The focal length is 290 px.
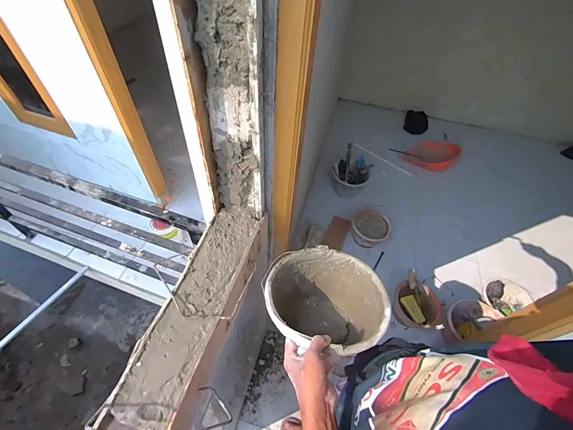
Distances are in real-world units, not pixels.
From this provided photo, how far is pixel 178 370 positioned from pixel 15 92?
2039 millimetres

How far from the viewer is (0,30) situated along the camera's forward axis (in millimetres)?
1349

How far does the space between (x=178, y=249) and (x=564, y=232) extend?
2.31 meters

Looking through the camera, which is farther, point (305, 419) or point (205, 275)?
point (205, 275)

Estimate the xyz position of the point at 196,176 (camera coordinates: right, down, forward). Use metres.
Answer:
(-0.234, -0.099, 0.750)

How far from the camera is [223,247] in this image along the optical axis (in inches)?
24.95

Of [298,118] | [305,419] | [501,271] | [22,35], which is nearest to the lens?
[305,419]

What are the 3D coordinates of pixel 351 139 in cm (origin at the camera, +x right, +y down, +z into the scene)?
(56.8, -65.3, 249.2)

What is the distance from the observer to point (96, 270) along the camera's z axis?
5.989 feet

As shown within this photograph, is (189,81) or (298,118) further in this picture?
(298,118)

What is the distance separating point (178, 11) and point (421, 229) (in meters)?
1.90

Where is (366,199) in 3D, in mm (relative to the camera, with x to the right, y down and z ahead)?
(565, -112, 2041)

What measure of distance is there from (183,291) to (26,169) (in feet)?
3.44

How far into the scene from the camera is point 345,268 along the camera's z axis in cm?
69.9

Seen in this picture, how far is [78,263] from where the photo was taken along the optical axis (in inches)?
72.06

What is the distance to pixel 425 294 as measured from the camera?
1.48 metres

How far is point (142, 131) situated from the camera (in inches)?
66.88

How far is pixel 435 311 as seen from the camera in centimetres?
144.9

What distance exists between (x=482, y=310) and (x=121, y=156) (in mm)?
2246

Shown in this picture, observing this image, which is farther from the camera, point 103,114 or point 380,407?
point 103,114

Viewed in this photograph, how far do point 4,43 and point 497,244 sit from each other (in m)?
2.95

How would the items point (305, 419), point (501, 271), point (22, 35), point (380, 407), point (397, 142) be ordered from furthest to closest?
point (397, 142)
point (501, 271)
point (22, 35)
point (305, 419)
point (380, 407)

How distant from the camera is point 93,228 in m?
1.48
